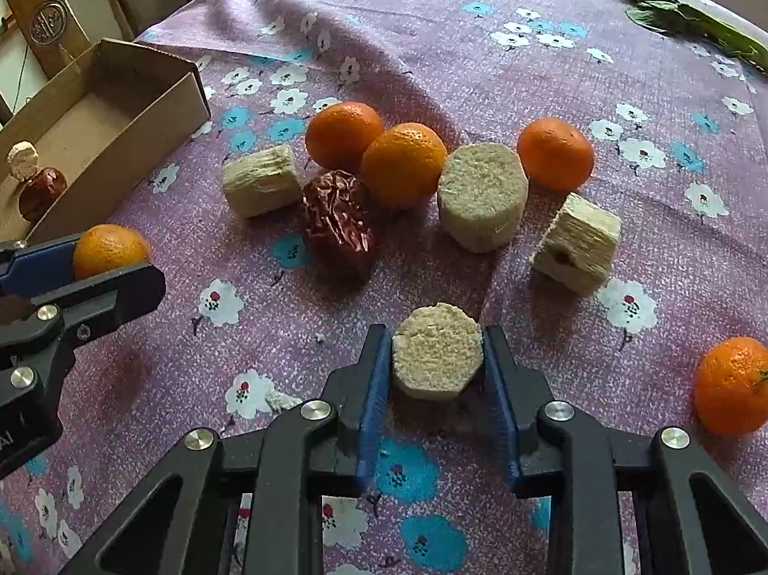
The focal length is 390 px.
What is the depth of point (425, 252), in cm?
15.1
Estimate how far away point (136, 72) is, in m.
0.237
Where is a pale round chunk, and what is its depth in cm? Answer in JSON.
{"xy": [435, 359], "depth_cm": 11.2}
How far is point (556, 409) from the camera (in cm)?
7.8
